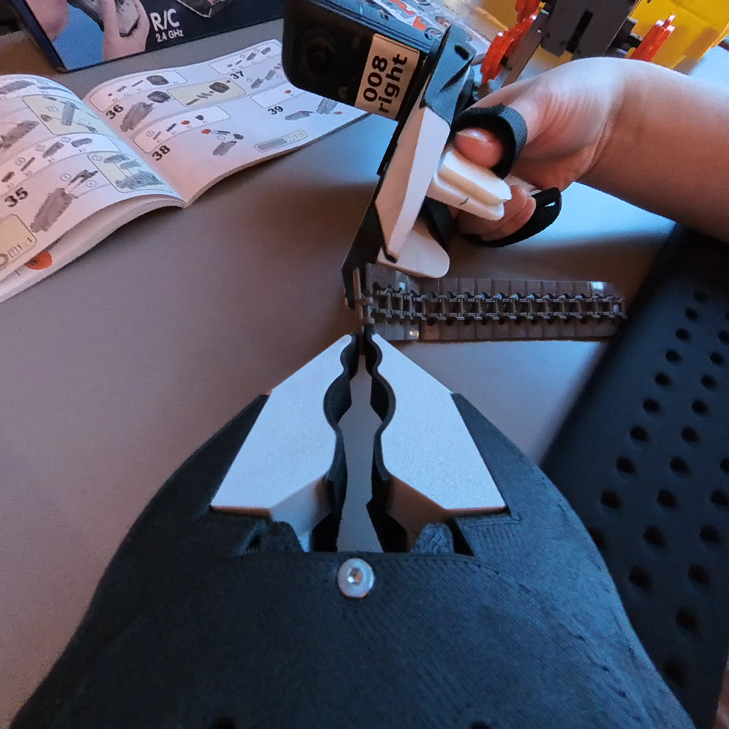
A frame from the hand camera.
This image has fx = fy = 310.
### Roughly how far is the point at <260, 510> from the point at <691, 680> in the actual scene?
19.4 cm

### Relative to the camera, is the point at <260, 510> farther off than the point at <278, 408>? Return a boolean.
False

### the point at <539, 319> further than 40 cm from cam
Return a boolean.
False

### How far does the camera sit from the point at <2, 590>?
12.1 cm

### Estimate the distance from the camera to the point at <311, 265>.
20.0 cm

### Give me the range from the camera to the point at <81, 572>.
12.6 cm

